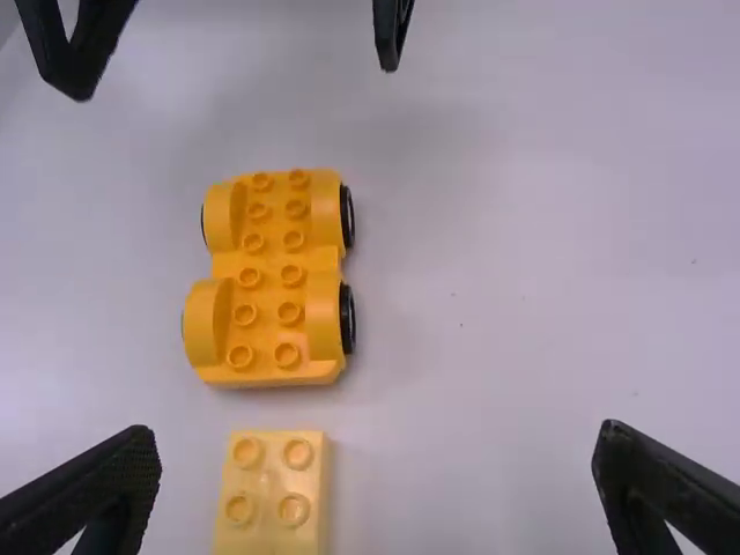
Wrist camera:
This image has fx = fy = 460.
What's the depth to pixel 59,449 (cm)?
17.6

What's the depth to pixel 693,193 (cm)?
21.1

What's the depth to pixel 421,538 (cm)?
15.2

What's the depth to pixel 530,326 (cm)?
18.6

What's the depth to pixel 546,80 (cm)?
25.4

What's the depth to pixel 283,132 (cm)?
24.9

